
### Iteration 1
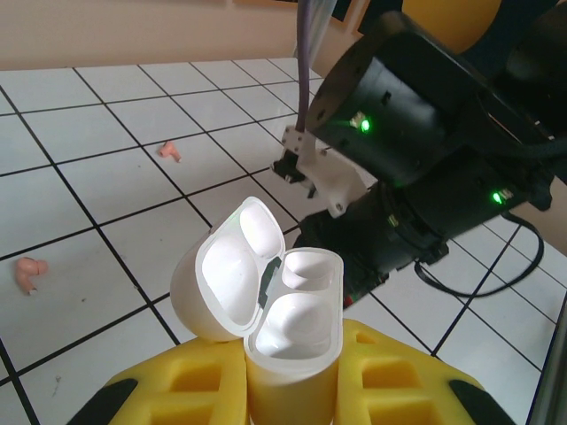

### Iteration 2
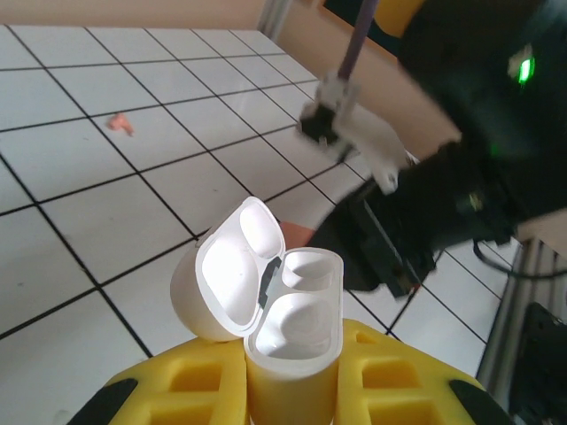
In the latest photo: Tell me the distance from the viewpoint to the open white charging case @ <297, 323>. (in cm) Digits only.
8.3
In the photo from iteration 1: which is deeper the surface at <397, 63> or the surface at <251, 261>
surface at <397, 63>
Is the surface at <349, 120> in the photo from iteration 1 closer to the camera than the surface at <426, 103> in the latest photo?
Yes.
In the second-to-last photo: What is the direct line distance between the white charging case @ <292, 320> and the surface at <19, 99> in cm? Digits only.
50.2
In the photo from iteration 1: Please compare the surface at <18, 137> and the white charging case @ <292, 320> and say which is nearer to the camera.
white charging case @ <292, 320>
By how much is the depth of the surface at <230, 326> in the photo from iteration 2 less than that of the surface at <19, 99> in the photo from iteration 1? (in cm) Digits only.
35.5
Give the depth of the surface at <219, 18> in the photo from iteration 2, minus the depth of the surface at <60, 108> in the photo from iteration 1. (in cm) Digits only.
27.8
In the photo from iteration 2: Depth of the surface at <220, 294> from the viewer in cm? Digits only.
7.7
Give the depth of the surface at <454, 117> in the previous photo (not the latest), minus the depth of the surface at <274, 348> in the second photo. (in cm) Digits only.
8.9
